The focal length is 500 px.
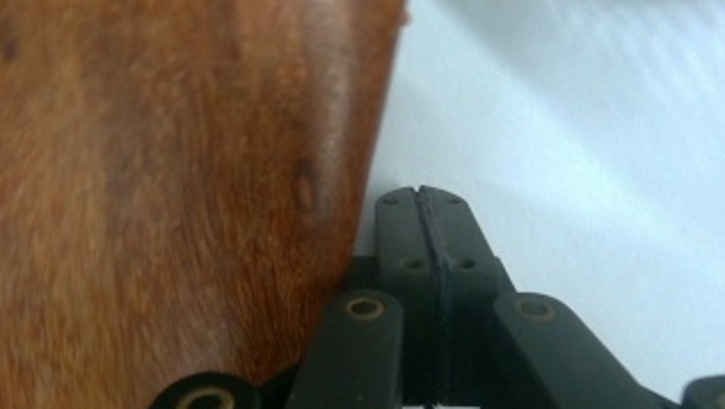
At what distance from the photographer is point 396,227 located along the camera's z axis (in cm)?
8.8

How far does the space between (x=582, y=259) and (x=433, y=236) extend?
0.051 m

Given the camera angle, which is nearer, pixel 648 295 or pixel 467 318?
pixel 467 318

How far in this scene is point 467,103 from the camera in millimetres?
118

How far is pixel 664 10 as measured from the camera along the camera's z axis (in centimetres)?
11.9

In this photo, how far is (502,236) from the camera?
116 mm

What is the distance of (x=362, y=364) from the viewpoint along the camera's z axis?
0.061 meters

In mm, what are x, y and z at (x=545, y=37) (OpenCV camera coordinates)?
(44, -40, 119)

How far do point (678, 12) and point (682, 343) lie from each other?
8.0cm

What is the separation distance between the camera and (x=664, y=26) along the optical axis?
11.9cm

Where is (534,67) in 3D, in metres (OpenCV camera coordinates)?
(0.041, -0.033, 0.118)

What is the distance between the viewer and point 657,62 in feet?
0.388

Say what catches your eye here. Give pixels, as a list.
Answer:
- wooden brush (126,161)

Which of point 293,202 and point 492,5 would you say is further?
point 492,5

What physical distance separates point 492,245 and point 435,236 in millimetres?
37

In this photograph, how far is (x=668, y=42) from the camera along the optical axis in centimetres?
11.8

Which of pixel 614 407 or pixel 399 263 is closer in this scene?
pixel 614 407

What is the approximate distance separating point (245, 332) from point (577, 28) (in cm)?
10.2
